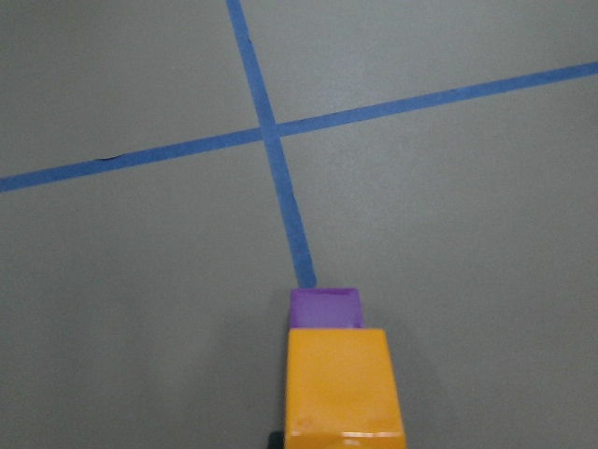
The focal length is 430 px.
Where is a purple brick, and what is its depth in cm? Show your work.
Pixel: (316, 308)
Edges: (291, 308), (361, 308)
Size in the image = 361 - 291 = 70 px
Actual size ≈ 2.9 cm
Depth = focal length × actual size / size in the image = 430 × 2.9 / 70 = 17.8 cm
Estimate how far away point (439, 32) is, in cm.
30.1
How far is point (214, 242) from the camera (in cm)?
23.2
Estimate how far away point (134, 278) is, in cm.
22.4
